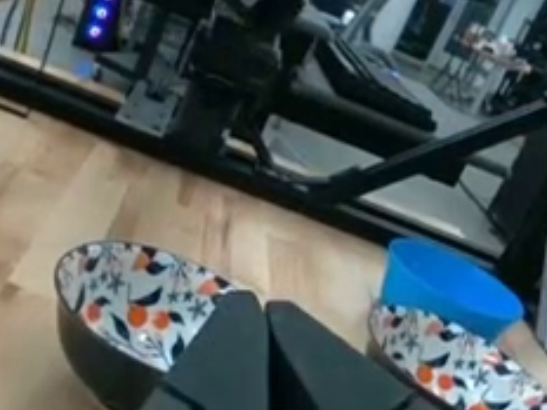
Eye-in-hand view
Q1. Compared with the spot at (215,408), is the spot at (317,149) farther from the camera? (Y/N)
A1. Y

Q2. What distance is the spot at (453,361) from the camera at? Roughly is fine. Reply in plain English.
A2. That's 54cm.

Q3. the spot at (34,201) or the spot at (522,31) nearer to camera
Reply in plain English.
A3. Going with the spot at (34,201).

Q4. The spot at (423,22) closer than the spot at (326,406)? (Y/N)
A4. N

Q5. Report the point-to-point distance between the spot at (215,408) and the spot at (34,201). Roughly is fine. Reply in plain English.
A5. It's about 61cm.

